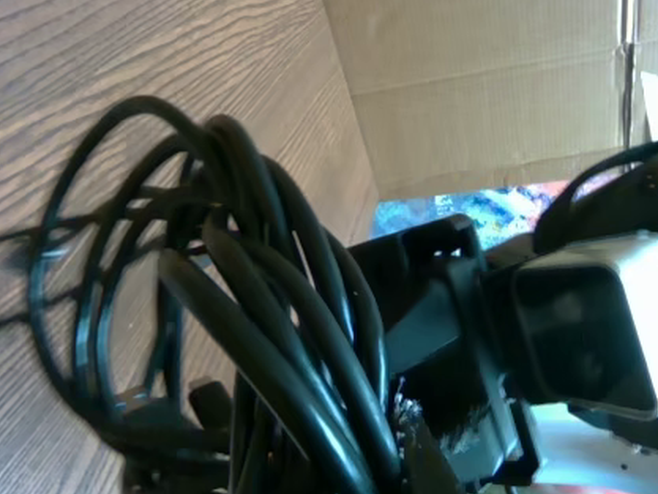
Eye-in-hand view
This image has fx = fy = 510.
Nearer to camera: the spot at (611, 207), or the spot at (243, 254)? The spot at (243, 254).
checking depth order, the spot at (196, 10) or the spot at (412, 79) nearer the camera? The spot at (196, 10).
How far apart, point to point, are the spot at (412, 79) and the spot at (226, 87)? About 41.0 centimeters.
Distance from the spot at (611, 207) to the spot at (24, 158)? About 30.2 centimeters.
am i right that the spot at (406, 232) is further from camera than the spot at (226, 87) No.
